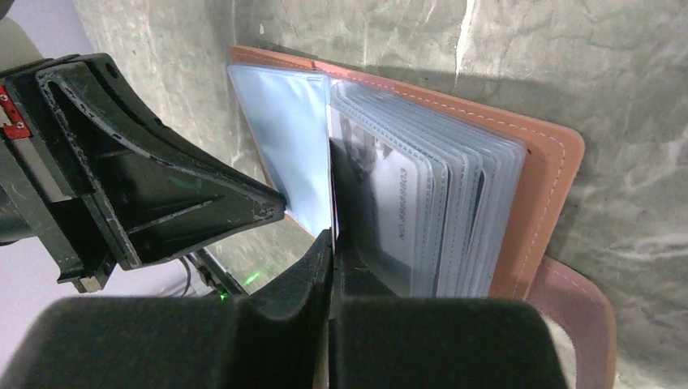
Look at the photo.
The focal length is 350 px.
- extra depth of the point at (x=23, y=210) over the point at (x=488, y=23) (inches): 2.1
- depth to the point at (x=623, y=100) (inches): 3.0
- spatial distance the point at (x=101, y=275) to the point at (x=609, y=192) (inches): 7.9
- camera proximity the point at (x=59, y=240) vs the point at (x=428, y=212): point at (x=428, y=212)
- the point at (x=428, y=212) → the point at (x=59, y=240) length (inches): 6.3
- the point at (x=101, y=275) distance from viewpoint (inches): 6.4
